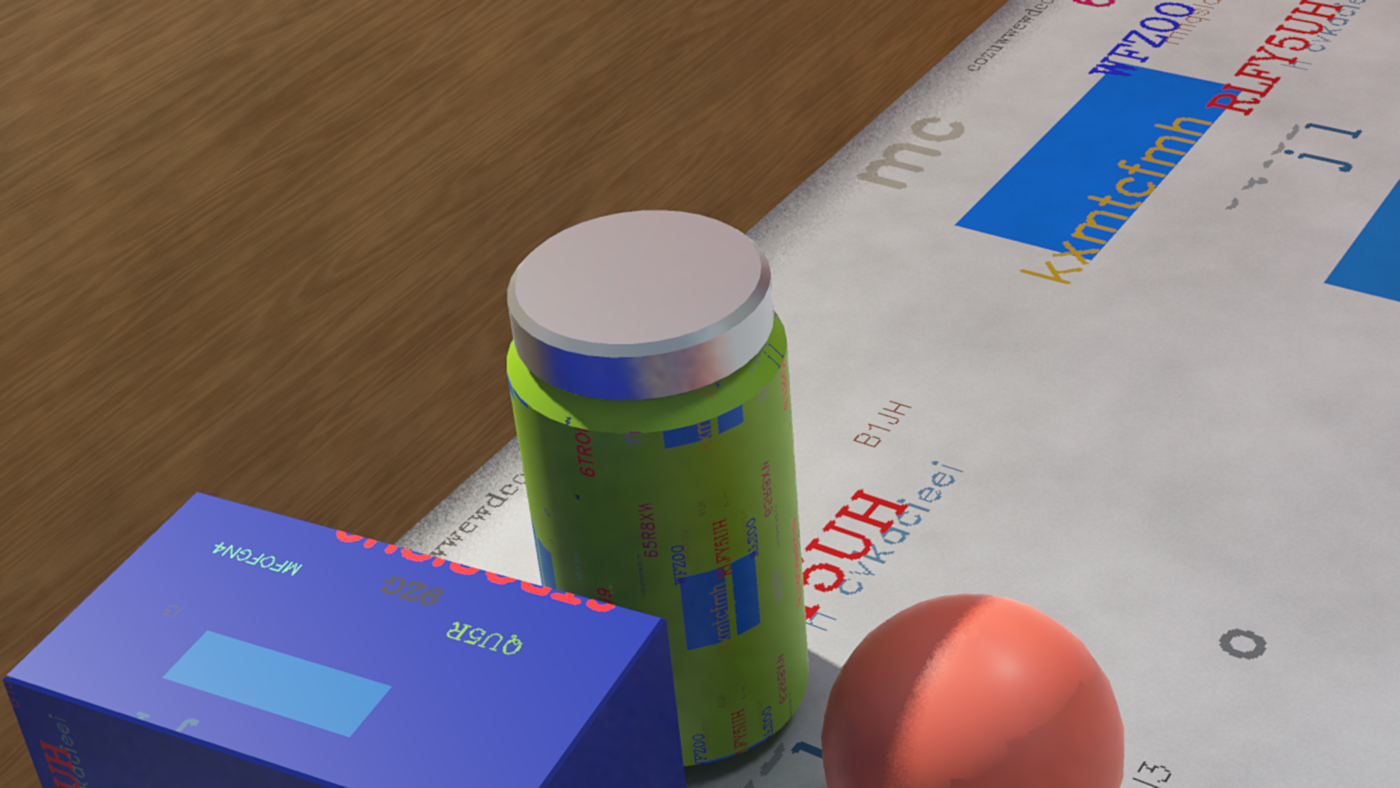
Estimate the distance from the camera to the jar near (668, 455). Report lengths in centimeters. The depth is 45.6 cm.
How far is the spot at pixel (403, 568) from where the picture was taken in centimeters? Close to 45.6 cm.
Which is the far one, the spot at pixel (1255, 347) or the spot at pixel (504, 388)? The spot at pixel (504, 388), it's more distant.
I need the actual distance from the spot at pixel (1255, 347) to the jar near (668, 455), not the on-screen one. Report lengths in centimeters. Roughly 25.7 cm.
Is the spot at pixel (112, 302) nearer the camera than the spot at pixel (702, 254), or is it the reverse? The spot at pixel (702, 254), I think.
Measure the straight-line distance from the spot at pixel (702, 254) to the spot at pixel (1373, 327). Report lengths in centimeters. About 26.9 cm, straight-line.
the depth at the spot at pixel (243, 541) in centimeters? It's roughly 46.8 cm from the lens.
